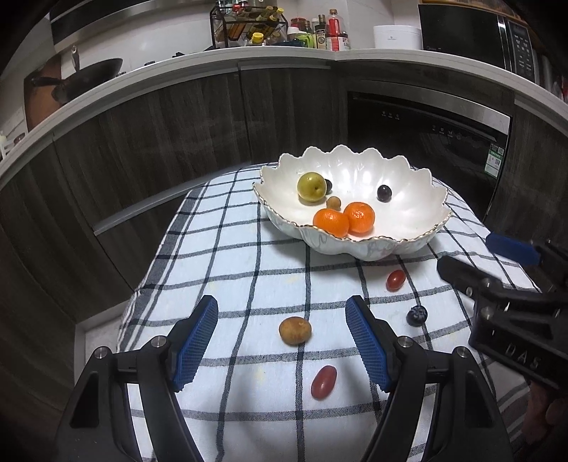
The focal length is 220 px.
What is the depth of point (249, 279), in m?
0.250
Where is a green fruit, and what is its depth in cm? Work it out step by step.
Position in the image: (311, 187)
Endpoints: (310, 171), (313, 202)
Apparent size = sqrt((313 - 310)^2 + (202 - 171)^2) = 31 px
Real size: about 5.0 cm
Distance from the camera = focal length * real size / apparent size = 220 * 5.0 / 31 = 35.5 cm
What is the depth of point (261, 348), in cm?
18.2
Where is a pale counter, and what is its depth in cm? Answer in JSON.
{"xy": [249, 57], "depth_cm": 46.3}
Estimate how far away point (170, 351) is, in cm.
6.8
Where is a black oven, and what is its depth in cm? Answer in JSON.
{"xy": [426, 142], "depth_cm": 50.1}
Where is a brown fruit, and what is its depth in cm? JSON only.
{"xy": [295, 331], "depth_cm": 17.3}
